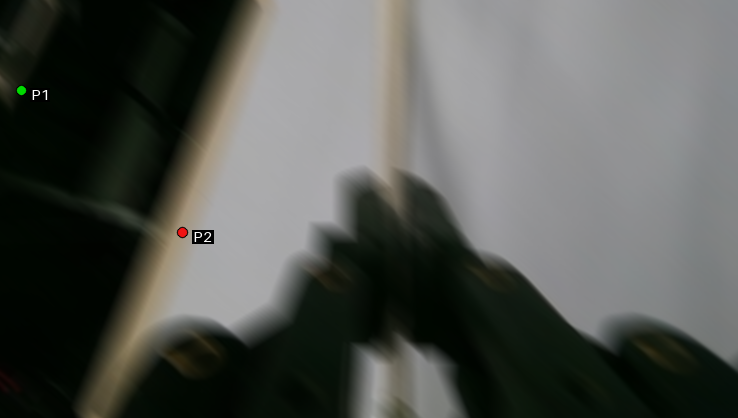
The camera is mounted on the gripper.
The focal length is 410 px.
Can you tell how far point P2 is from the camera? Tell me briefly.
The camera sees point P2 at a depth of 402 mm.
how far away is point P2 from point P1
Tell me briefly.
The actual distance between point P1 and point P2 is close to 733 mm.
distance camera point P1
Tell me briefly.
Point P1 sits 822 mm from the camera.
